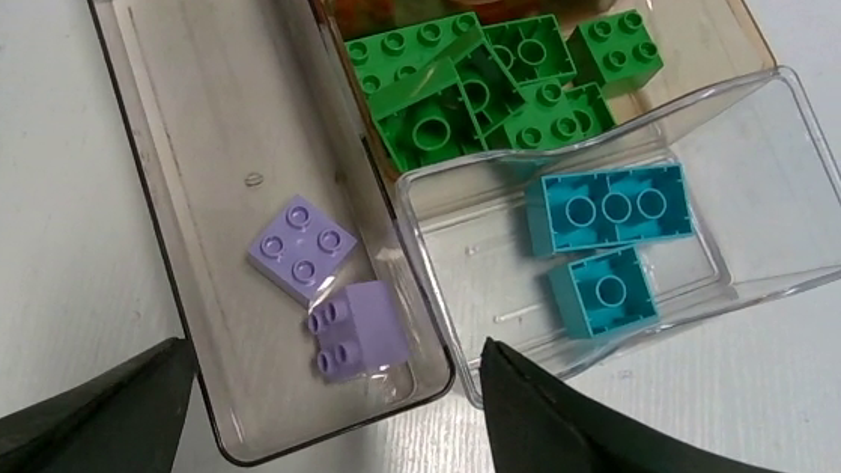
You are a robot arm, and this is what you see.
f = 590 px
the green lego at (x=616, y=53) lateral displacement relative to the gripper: Right 0.121 metres
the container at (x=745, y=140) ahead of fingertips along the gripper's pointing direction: 0.123 metres
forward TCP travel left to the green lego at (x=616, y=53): 0.170 metres
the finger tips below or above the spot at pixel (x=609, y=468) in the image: Above
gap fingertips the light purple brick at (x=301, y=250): 0.092 metres
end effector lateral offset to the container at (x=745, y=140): Right 0.168 metres
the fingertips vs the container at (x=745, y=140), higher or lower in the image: Lower
